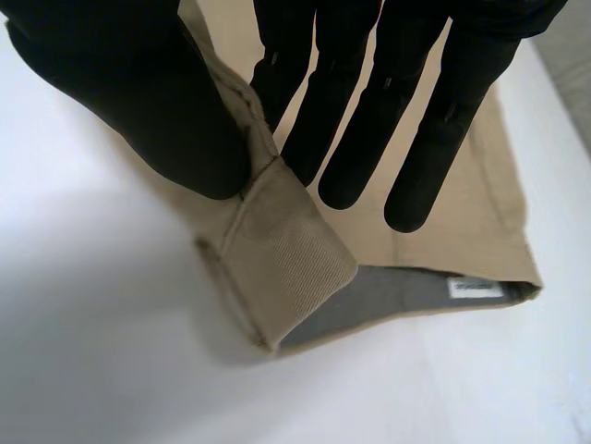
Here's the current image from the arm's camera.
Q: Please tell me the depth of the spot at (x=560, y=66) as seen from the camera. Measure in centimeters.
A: I'd estimate 62.9cm.
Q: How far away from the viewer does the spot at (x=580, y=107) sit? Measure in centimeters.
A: Roughly 60.6cm from the viewpoint.
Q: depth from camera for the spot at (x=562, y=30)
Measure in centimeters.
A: Its depth is about 61.5cm.
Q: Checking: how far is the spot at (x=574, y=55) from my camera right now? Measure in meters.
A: Approximately 0.612m.
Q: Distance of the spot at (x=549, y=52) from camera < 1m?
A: yes
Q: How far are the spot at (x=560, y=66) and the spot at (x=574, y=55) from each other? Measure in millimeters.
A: Looks like 23mm.
